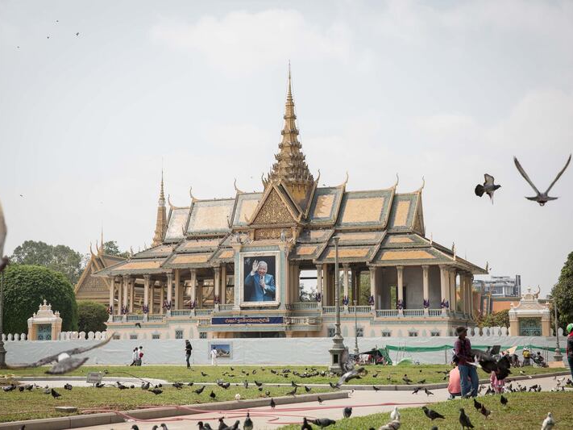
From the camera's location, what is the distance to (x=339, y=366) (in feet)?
101

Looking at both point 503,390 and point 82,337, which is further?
point 82,337

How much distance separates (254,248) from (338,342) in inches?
1166

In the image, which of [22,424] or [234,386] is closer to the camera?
[22,424]

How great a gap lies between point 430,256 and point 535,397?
40.1 meters

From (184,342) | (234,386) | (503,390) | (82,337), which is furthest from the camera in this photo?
(82,337)

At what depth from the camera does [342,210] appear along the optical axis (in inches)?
2558

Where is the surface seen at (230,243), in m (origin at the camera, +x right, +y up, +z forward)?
(-4.27, -2.13, 65.09)

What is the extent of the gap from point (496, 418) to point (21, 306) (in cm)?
6043

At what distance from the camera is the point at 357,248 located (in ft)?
199

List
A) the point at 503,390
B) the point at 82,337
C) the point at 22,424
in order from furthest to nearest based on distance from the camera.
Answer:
the point at 82,337 > the point at 503,390 > the point at 22,424

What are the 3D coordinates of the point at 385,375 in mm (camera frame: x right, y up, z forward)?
(3517, -5690, 30498)

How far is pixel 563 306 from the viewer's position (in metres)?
57.8

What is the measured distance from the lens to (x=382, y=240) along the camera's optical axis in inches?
2389

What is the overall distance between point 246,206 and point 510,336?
28289 millimetres

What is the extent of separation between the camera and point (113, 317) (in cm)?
6594

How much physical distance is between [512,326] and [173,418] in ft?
128

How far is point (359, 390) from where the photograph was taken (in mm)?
25052

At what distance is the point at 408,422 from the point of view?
13787 millimetres

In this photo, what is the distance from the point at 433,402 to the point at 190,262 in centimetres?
4601

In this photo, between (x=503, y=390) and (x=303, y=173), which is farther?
(x=303, y=173)

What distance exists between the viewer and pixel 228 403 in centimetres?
1818

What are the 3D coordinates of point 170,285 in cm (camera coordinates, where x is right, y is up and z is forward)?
(-908, -555, 6736)
